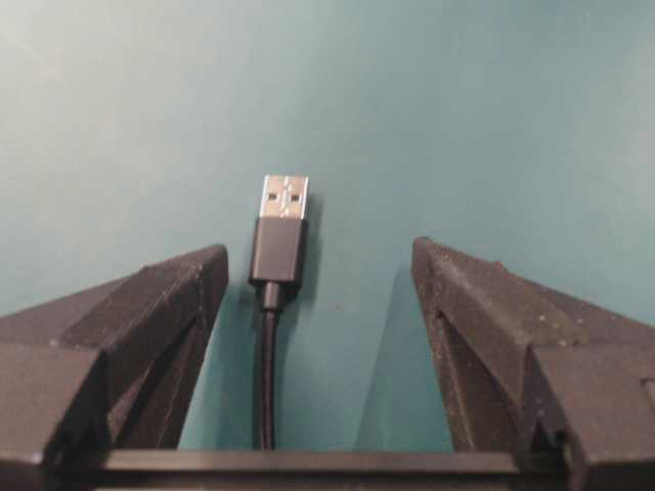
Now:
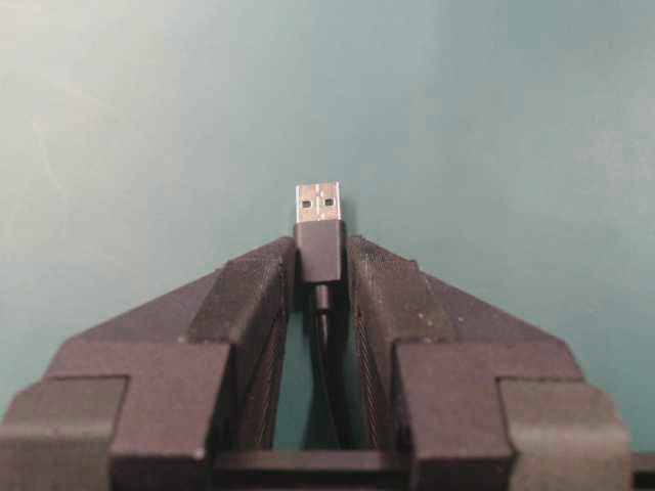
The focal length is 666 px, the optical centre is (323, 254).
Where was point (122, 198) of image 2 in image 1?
out of view
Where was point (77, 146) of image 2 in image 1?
out of view
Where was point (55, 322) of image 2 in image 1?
out of view
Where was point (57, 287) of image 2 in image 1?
out of view
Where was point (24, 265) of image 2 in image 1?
out of view
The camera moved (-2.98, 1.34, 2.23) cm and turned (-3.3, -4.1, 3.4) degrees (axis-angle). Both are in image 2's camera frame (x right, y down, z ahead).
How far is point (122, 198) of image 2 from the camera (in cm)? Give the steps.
Same point in image 1: out of view, so can't triangulate
Depth by eye ≈ 16.0 cm
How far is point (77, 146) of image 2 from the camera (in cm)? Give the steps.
Same point in image 1: out of view, so can't triangulate
Depth by eye ≈ 16.7 cm
